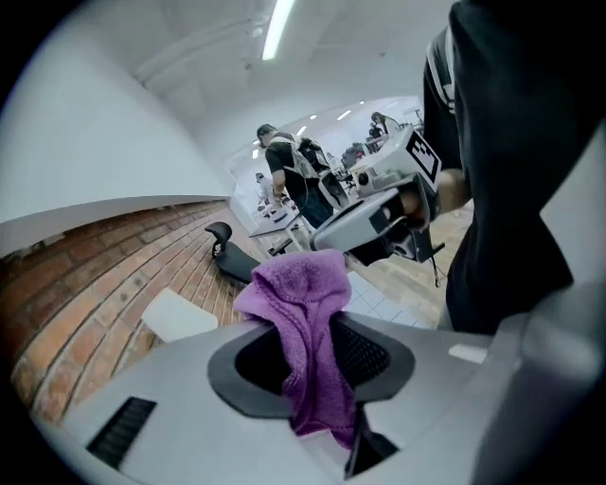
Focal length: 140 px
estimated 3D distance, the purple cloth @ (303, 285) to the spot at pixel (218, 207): 203.4cm
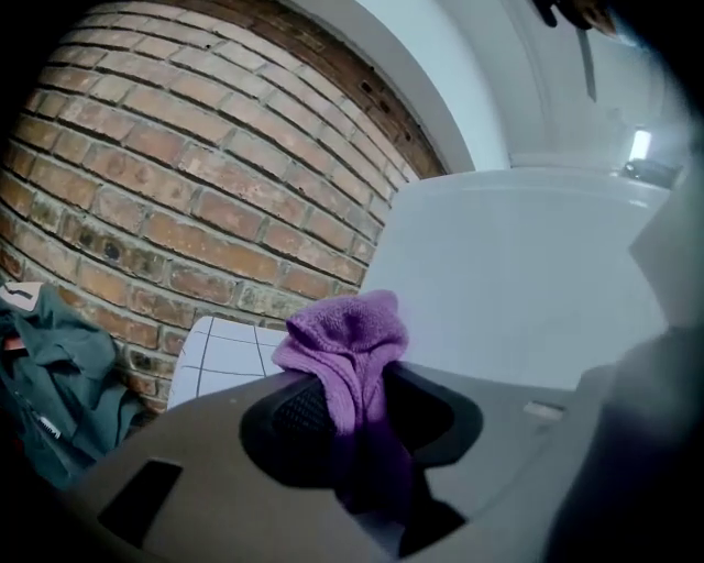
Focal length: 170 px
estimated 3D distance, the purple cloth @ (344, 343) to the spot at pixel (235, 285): 25.7cm
